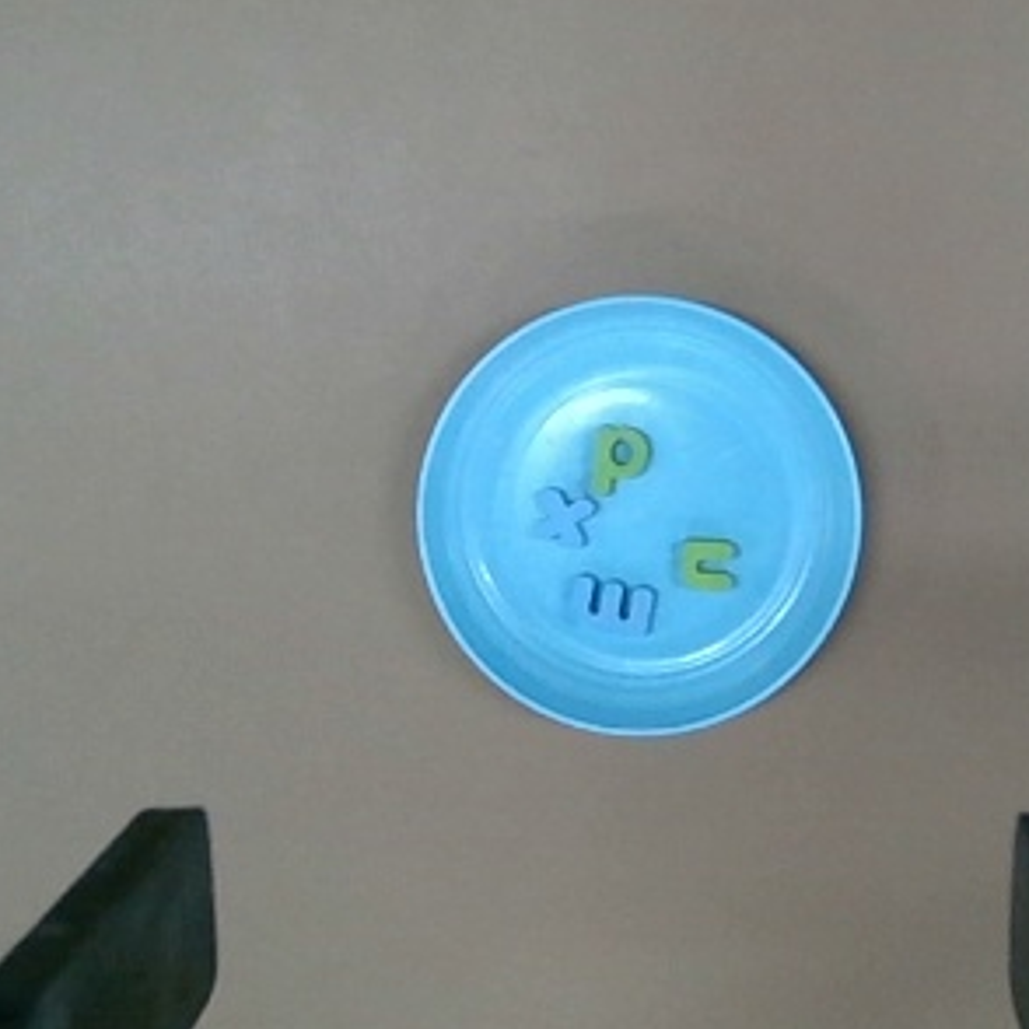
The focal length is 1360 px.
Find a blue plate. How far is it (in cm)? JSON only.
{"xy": [642, 505], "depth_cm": 63.0}
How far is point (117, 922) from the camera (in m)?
0.126
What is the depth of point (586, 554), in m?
0.631
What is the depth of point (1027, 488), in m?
0.634
